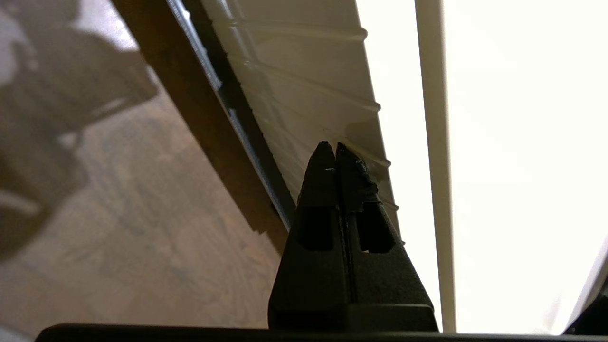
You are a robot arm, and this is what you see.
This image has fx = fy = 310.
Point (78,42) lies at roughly 37.3 cm from the camera.
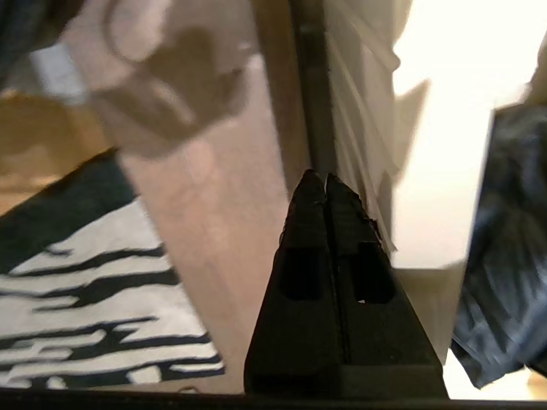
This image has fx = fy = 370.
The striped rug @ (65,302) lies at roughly 71.5 cm from the camera.
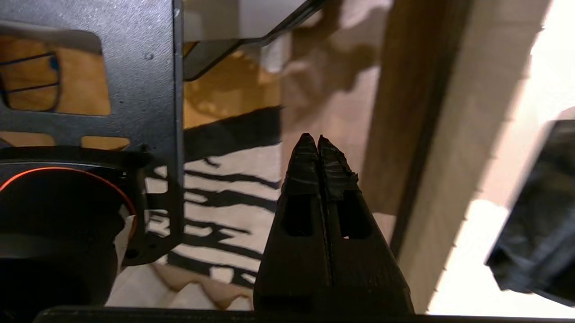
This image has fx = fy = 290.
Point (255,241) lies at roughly 80.1 cm from the camera.
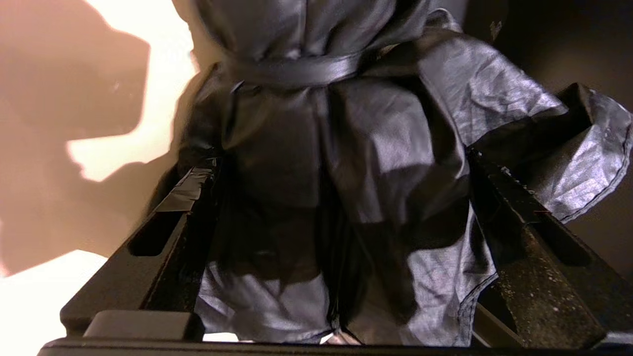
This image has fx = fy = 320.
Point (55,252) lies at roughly 13.0 cm from the camera.
